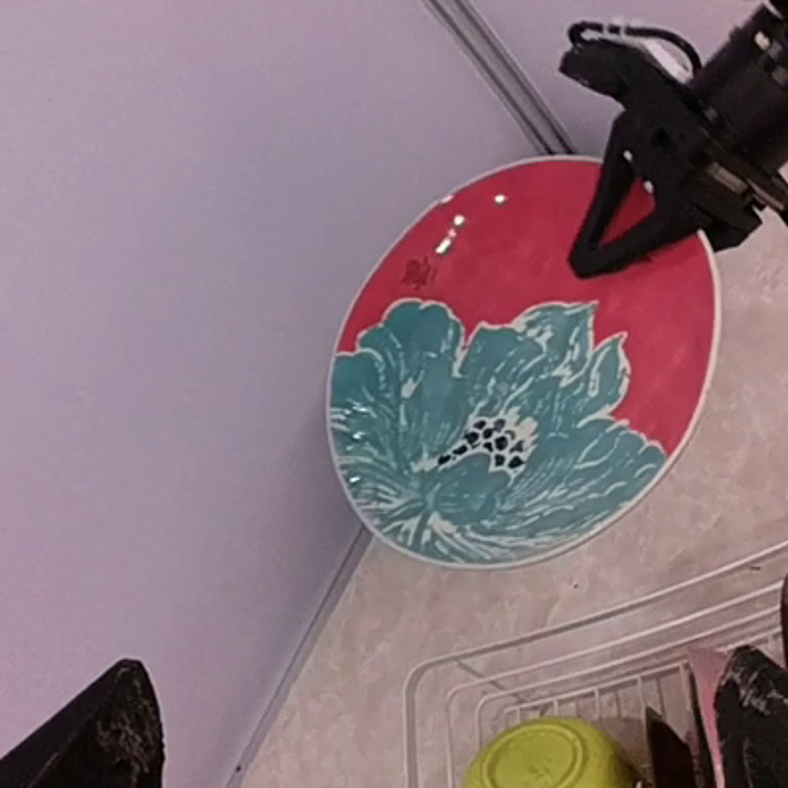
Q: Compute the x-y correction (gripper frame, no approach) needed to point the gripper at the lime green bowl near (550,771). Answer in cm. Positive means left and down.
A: (-6.7, 26.3)
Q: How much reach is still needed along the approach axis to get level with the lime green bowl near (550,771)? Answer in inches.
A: 5.3
